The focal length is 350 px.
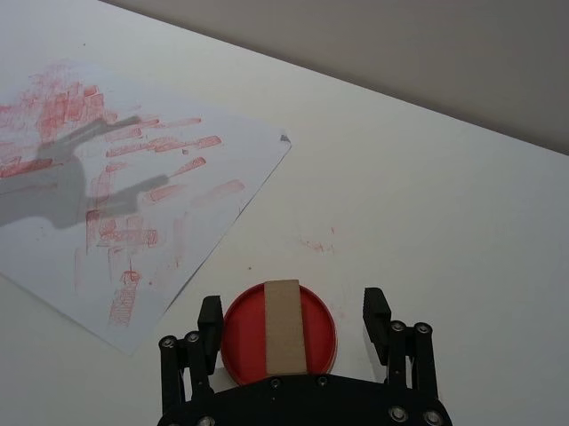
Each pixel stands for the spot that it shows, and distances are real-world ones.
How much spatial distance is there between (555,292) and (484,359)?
0.239 feet

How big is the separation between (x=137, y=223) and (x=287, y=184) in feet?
0.380

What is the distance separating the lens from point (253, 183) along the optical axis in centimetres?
27.7

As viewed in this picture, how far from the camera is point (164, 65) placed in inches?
14.77

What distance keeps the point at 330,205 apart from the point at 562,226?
167 mm

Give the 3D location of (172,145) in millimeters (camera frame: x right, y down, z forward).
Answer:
(-95, -59, 302)

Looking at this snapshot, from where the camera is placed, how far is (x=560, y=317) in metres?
0.214

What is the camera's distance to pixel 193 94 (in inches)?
13.58

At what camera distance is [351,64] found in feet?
1.140

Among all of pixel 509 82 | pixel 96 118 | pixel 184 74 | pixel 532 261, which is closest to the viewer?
pixel 532 261

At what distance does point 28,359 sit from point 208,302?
12.1 centimetres

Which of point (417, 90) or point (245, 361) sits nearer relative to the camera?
point (245, 361)

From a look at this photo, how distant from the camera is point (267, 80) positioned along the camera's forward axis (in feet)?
1.166

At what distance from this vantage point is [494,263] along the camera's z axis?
237 mm

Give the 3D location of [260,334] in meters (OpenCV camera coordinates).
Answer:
(-0.013, 0.067, 0.195)

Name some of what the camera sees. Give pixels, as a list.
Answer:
- stamp [283,323]

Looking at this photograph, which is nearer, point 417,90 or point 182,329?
point 182,329

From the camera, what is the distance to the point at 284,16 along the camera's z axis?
0.349 m
